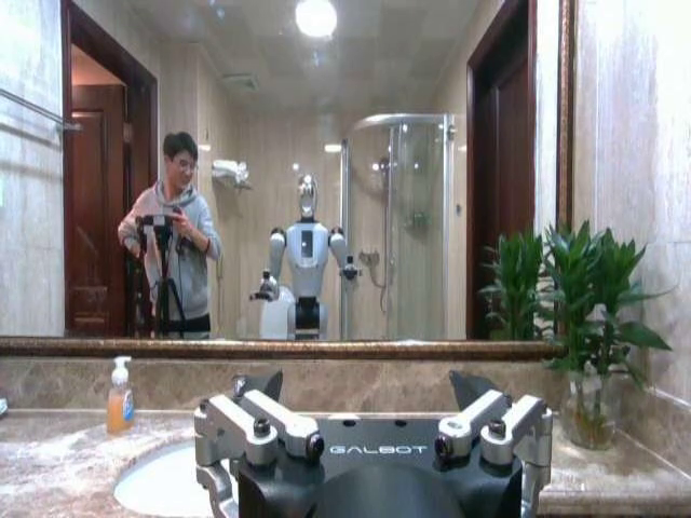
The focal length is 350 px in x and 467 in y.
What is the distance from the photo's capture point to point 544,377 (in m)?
0.890

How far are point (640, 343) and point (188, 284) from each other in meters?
1.824

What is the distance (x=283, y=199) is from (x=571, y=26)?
2177 millimetres

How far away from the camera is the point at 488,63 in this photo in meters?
1.835

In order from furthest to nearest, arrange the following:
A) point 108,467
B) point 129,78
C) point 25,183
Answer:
point 129,78, point 25,183, point 108,467

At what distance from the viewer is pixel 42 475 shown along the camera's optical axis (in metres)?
0.668

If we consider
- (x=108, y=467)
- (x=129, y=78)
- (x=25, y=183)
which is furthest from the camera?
(x=129, y=78)

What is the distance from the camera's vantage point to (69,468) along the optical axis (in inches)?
27.35

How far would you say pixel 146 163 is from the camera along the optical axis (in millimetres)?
2044

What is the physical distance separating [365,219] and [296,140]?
0.741 metres

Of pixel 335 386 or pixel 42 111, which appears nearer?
pixel 335 386

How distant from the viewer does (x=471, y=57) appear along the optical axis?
6.275ft

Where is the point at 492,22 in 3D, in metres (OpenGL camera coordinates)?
(0.678, 0.872, -1.668)

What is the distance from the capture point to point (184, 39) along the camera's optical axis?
2129mm

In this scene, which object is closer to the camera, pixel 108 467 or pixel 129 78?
pixel 108 467

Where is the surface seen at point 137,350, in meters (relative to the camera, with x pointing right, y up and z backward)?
(-0.555, -0.167, -0.897)

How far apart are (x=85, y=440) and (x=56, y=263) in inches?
38.83

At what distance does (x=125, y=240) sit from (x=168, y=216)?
22.7 cm

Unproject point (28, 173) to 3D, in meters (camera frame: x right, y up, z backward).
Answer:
(-1.263, 0.267, -1.347)

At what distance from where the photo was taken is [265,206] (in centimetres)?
285.4

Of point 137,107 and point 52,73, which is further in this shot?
point 137,107

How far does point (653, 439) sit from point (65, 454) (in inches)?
50.49

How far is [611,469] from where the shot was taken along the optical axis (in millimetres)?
689
